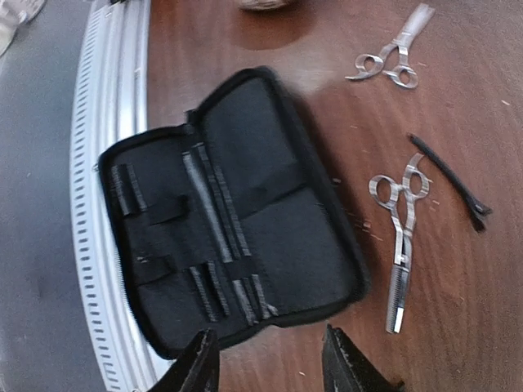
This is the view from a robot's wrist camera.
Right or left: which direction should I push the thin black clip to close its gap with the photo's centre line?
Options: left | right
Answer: left
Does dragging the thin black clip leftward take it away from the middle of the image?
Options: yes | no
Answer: no
